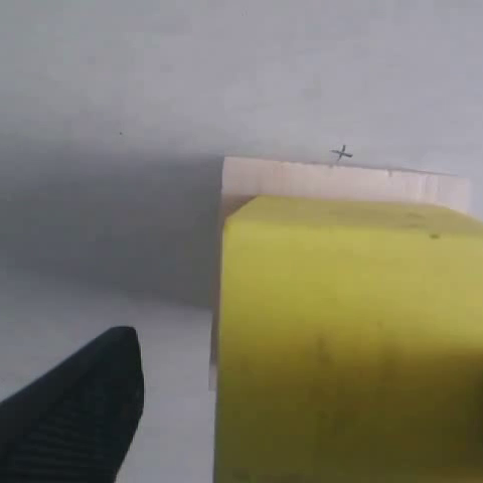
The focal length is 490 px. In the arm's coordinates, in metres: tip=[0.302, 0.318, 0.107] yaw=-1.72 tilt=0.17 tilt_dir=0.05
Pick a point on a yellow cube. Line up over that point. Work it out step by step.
Yellow cube: at (366, 312)
Where the gripper would land: (309, 361)
Offset right in the image ≈ 0.011 m
Offset up in the image ≈ 0.020 m
Image right, in the arm's axes = (cos(yaw), sin(yaw)) = (cos(-1.72), sin(-1.72)) = (-0.149, -0.989)
Image up, in the arm's axes = (-sin(yaw), cos(yaw)) = (0.989, -0.149)
Move = offset right × image right + offset up × image up = 0.011 × (-0.149, -0.989) + 0.020 × (0.989, -0.149) = (0.018, -0.014) m
Goal = tip + move = (0.302, 0.318) + (0.018, -0.014) = (0.320, 0.304) m
Distance to move = √(0.018² + (-0.014)²) = 0.023 m
Lined up already (within 0.02 m)? 0.023 ≥ 0.02, so no
